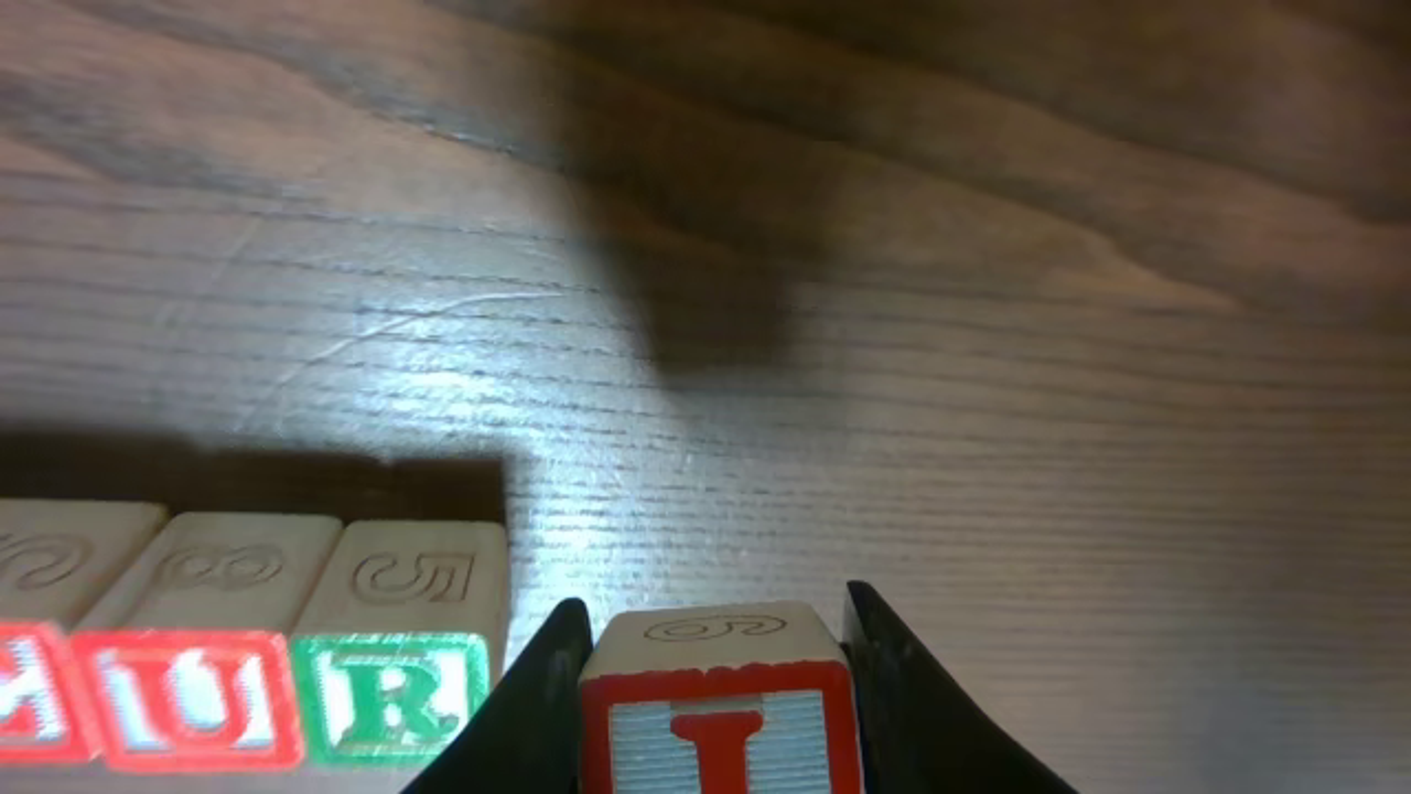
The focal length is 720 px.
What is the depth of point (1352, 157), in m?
0.129
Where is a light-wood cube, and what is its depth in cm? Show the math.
Location: (717, 682)
Edges: (583, 698), (852, 698)
Apparent size = 852 - 583 = 269 px
True size ≈ 2.8 cm
Distance from the camera = focal length · true size / apparent size = 720 · 2.8 / 269 = 7.5 cm
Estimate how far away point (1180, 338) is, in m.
0.141
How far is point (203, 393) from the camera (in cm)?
12.1
